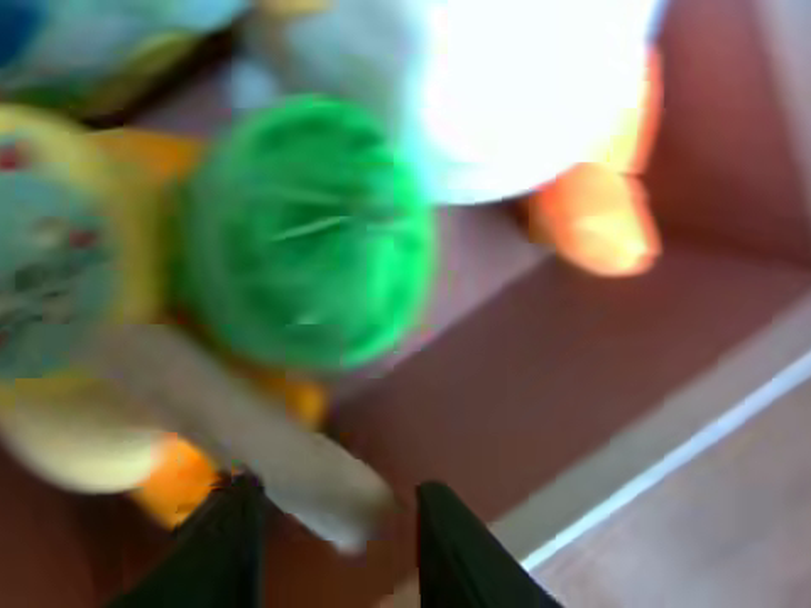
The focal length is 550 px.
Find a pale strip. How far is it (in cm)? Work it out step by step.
Location: (249, 429)
Edge pixels: (99, 332), (379, 532)
Size in the image = √((379 − 99)² + (532 − 332)²) = 344 px
Actual size ≈ 6.4 cm
Distance from the camera = focal length × actual size / size in the image = 550 × 6.4 / 344 = 10.2 cm
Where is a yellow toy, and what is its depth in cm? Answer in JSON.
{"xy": [0, 254], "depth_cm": 10.0}
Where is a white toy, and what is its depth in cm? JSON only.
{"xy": [526, 85], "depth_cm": 10.6}
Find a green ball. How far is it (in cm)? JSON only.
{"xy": [303, 228], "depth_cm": 9.9}
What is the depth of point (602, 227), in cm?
14.6
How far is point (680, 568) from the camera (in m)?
0.265
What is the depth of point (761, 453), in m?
0.249
